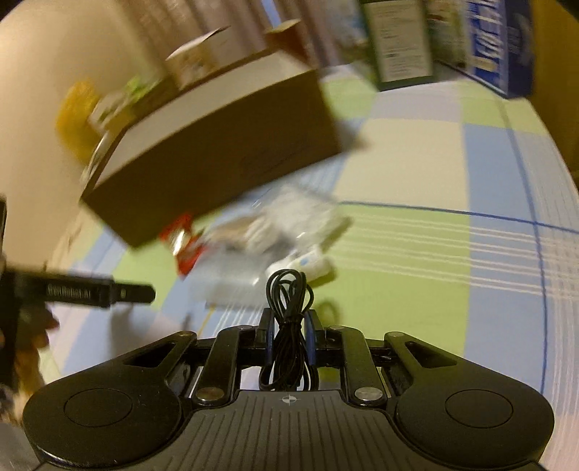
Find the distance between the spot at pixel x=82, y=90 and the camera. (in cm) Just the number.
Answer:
105.2
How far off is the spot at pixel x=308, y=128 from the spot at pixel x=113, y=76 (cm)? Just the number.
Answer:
193.2
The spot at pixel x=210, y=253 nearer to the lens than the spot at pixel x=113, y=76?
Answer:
Yep.
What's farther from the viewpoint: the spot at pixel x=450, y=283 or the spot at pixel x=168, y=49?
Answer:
spot at pixel x=168, y=49
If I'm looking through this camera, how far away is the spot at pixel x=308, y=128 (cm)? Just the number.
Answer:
29.5
